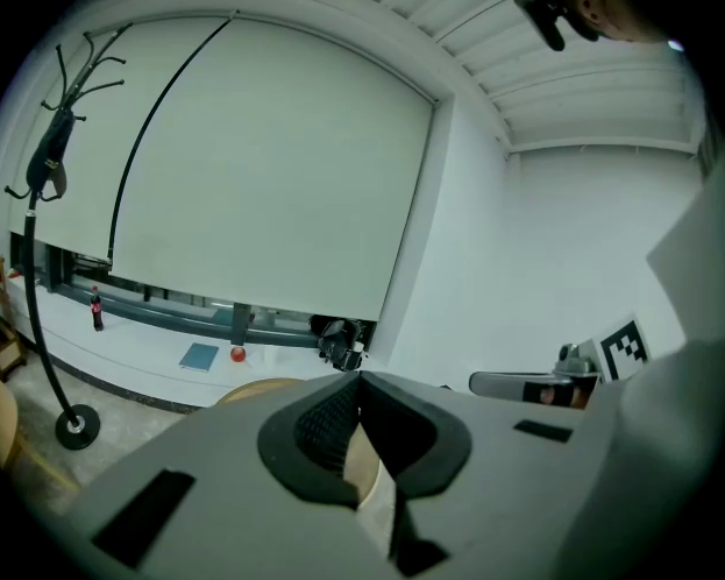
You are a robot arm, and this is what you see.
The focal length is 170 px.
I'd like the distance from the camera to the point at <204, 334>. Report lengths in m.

I'd estimate 0.827m.

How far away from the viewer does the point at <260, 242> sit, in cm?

About 79.0cm.

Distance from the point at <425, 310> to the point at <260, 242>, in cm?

It comes to 106.9cm.

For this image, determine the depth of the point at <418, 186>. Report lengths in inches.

The depth is 44.3in.

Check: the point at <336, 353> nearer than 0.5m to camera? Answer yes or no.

No

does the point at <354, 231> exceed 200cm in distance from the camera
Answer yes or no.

No

